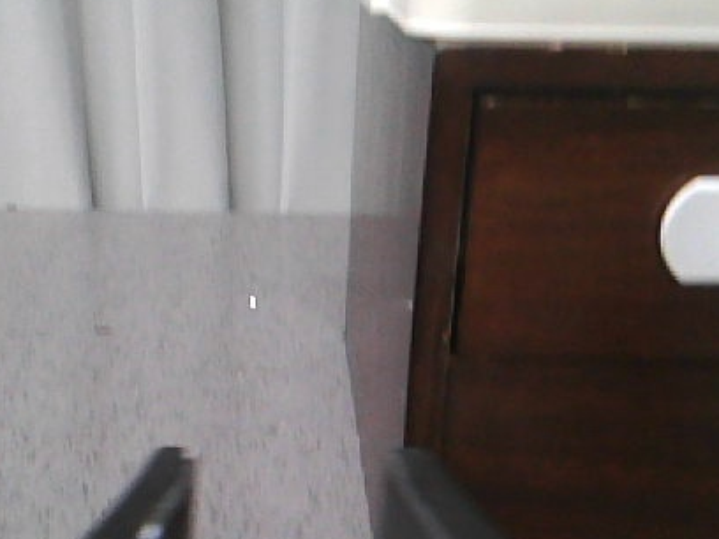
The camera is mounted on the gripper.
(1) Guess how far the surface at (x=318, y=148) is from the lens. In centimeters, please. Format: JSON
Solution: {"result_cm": 77.2}
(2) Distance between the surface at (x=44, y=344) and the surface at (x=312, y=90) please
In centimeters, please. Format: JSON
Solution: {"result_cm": 33.3}
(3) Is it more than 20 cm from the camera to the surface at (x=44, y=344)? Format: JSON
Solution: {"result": true}
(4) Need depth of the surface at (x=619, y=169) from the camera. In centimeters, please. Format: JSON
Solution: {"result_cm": 26.0}
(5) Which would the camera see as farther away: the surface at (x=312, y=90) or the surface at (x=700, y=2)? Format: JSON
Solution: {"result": "surface at (x=312, y=90)"}
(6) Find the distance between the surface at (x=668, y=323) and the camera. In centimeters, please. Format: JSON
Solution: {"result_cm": 27.8}
